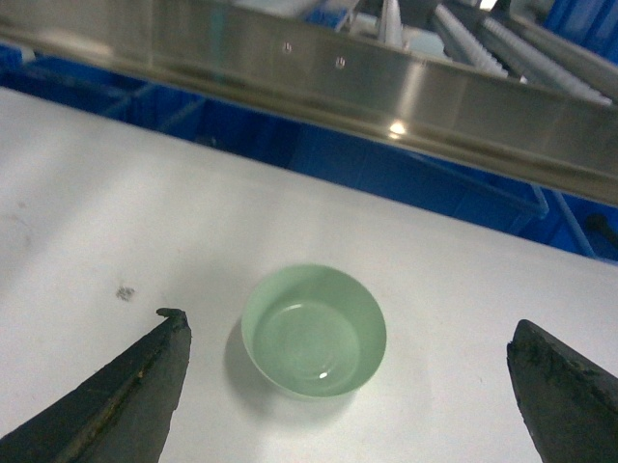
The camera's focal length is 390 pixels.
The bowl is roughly 5 inches across.
